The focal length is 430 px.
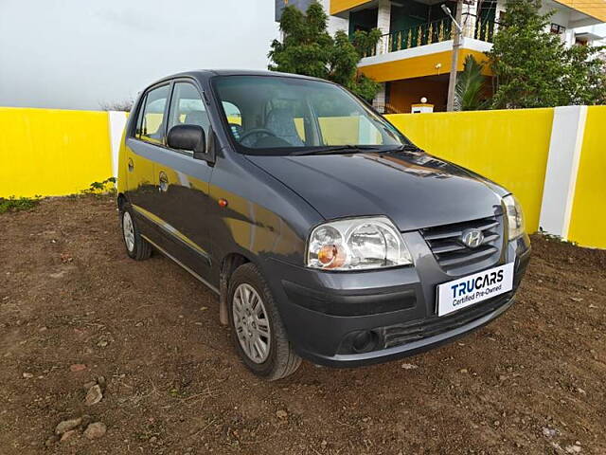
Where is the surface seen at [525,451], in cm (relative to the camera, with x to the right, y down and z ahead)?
(94, 95, 183)

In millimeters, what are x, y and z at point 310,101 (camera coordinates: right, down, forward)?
(51, -899, 3096)

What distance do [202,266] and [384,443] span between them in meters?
1.45

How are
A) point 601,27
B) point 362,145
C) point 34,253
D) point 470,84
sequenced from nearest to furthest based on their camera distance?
point 362,145 → point 34,253 → point 470,84 → point 601,27

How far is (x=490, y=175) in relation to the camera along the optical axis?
5.04 metres

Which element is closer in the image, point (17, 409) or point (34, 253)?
point (17, 409)

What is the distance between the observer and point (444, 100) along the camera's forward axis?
20453 mm

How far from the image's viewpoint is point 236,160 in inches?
91.8

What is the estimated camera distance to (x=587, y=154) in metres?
4.23

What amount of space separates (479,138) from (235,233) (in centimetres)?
390

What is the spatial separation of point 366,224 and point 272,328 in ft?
2.22

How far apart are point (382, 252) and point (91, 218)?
5.36 meters

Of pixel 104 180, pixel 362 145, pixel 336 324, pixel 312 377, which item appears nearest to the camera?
pixel 336 324

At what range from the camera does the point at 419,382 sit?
7.57 ft

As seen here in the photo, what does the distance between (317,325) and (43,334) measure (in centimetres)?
203

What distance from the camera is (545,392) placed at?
2219 mm

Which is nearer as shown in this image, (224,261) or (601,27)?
(224,261)

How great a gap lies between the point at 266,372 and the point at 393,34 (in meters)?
18.9

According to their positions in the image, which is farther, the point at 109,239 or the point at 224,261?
the point at 109,239

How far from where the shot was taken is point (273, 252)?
196cm

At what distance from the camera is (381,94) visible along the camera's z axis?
63.0ft

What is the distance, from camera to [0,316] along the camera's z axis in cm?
306

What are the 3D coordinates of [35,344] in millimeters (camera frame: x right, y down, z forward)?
(-1655, 724, 2672)
